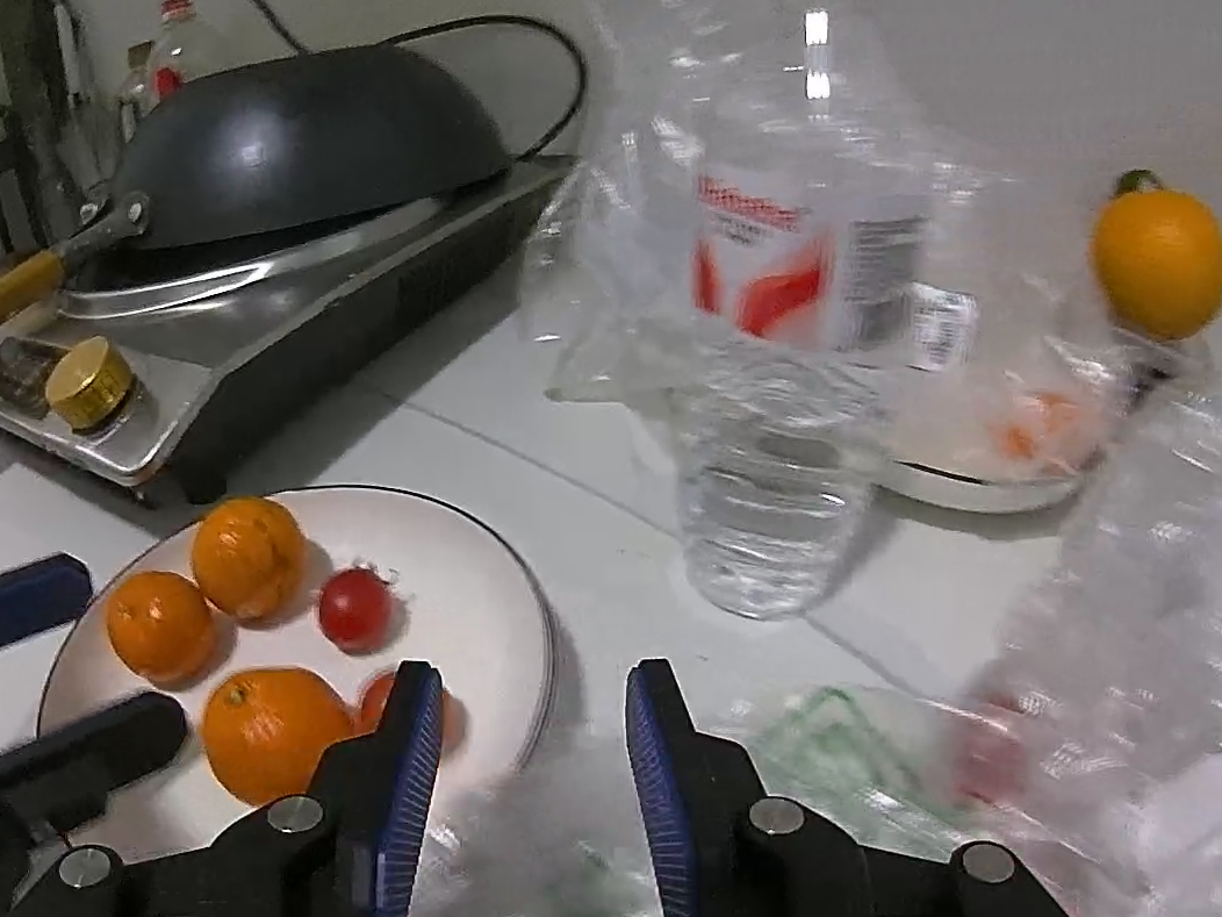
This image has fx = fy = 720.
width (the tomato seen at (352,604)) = 2.7 centimeters.
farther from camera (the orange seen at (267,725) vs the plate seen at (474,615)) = The plate.
